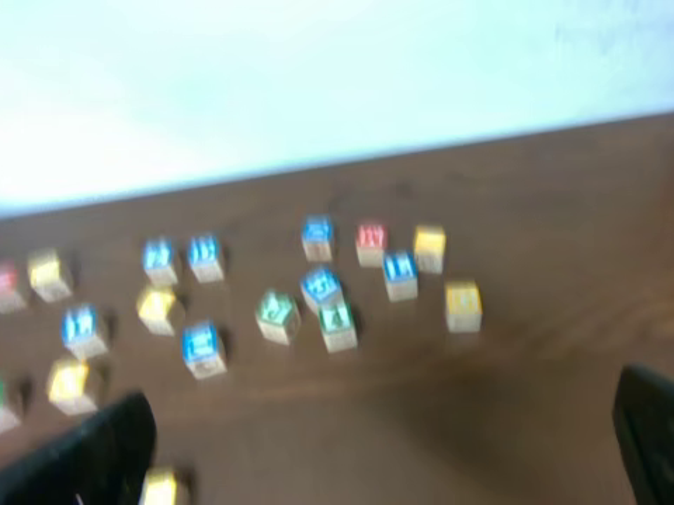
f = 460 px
The surface at x=145, y=248 — depth? (in centimeters) around 57.5cm
Range to the surface at x=177, y=108? (in centimeters) around 57.7cm
Can you tell how far the surface at x=556, y=427 is from the camera? (in centimeters) around 35.5cm
what depth is the surface at x=68, y=258 at
(in centimeters) around 58.2cm
Which of these is closer to the viewer: the surface at x=385, y=132 or the surface at x=306, y=25? the surface at x=306, y=25
Find the depth of the surface at x=649, y=174. (in centimeters) around 55.0cm
